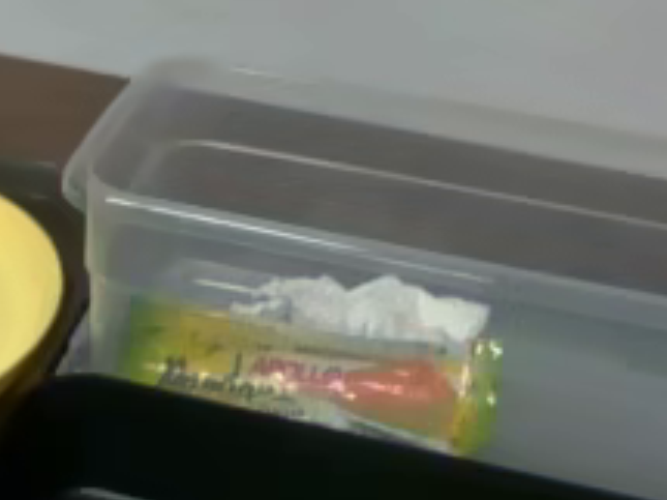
Q: Which one is more distant from the lens: point column 504, row 458 or point column 665, row 48?
A: My answer is point column 665, row 48.
Q: Compute the depth of point column 333, row 442 in camera coordinates.
A: Point column 333, row 442 sits about 0.309 meters away.
Q: how far point column 38, row 48 from point column 345, row 408
A: I'd say 0.382 meters.
Q: What is the depth value of point column 345, row 470?
A: 0.312 meters from the camera.
Q: Tell me the distance between the camera and point column 345, row 408.
A: About 0.345 meters from the camera.
Q: What is the depth value of point column 38, row 48?
A: The depth is 0.622 meters.
Q: Is the camera more than 0.6 meters away from point column 249, row 110?
A: No
Q: Report the point-to-point distance between point column 504, row 458 and point column 345, row 470.
A: Estimated: 0.062 meters.
